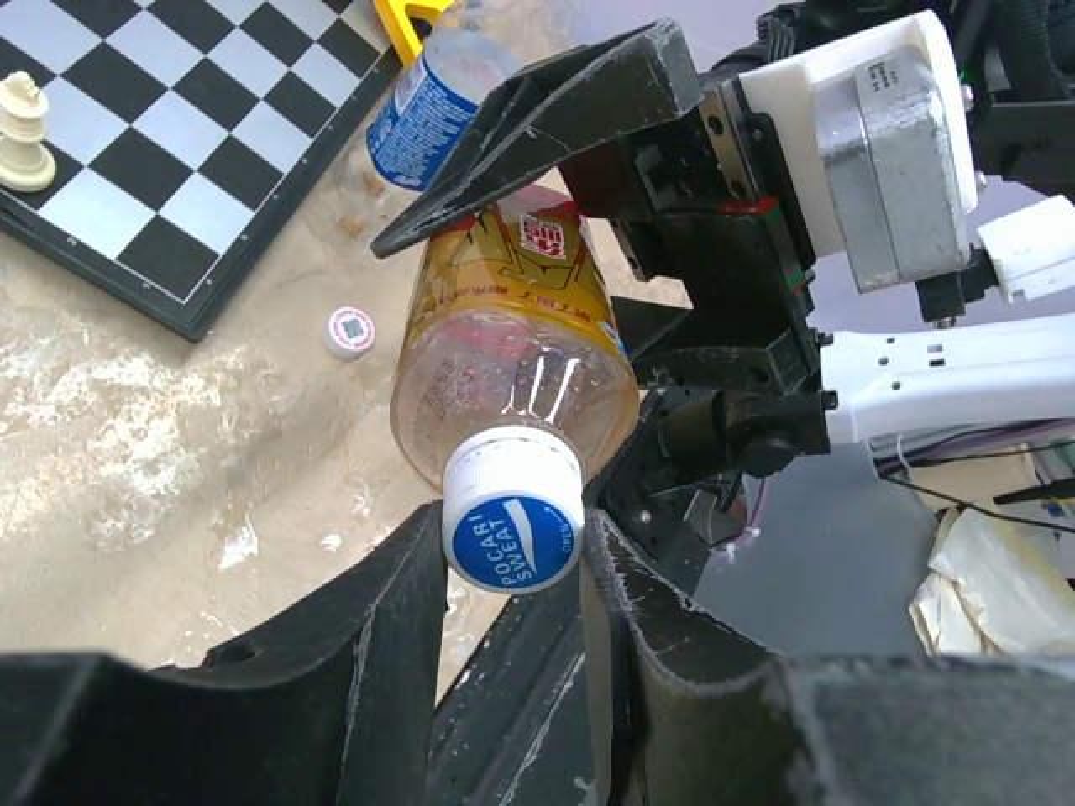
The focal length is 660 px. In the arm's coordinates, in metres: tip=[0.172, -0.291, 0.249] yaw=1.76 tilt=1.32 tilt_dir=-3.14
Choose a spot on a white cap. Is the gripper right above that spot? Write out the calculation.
White cap: at (513, 479)
Spot straight below the gripper: (512, 516)
Gap right in the image ~ -0.011 m
Gap up in the image ~ 0.002 m
Image right, in the arm's axes = (cos(yaw), sin(yaw)) = (cos(1.76), sin(1.76)) = (-0.188, 0.982)
Image up, in the arm's axes = (-sin(yaw), cos(yaw)) = (-0.982, -0.188)
Move = gap right * image right + gap up * image up = -0.011 * (-0.188, 0.982) + 0.002 * (-0.982, -0.188) = (0.000, -0.011) m
Goal = tip + move = (0.172, -0.291) + (0.000, -0.011) = (0.172, -0.302) m
Length of the move = sqrt(0.000**2 + (-0.011)**2) = 0.011 m
Lined up (within 0.02 m)? 0.011 < 0.02, so yes
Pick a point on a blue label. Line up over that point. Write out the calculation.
Blue label: at (513, 544)
Spot straight below the gripper: (512, 516)
Gap right in the image ~ -0.007 m
Gap up in the image ~ -0.010 m
Image right, in the arm's axes = (cos(yaw), sin(yaw)) = (cos(1.76), sin(1.76)) = (-0.188, 0.982)
Image up, in the arm's axes = (-sin(yaw), cos(yaw)) = (-0.982, -0.188)
Move = gap right * image right + gap up * image up = -0.007 * (-0.188, 0.982) + (-0.010) * (-0.982, -0.188) = (0.011, -0.005) m
Goal = tip + move = (0.172, -0.291) + (0.011, -0.005) = (0.183, -0.296) m
Length of the move = sqrt(0.011**2 + (-0.005)**2) = 0.012 m
Lined up to begin with (within 0.02 m)? 0.012 < 0.02, so yes
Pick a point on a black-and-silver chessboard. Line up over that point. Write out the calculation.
Black-and-silver chessboard: at (199, 116)
Spot straight below the gripper: (512, 516)
Gap right in the image ~ -0.080 m
Gap up in the image ~ 0.257 m
Image right, in the arm's axes = (cos(yaw), sin(yaw)) = (cos(1.76), sin(1.76)) = (-0.188, 0.982)
Image up, in the arm's axes = (-sin(yaw), cos(yaw)) = (-0.982, -0.188)
Move = gap right * image right + gap up * image up = -0.080 * (-0.188, 0.982) + 0.257 * (-0.982, -0.188) = (-0.237, -0.127) m
Goal = tip + move = (0.172, -0.291) + (-0.237, -0.127) = (-0.065, -0.418) m
Length of the move = sqrt((-0.237)**2 + (-0.127)**2) = 0.269 m
Lined up to begin with (within 0.02 m)? 0.269 >= 0.02, so no
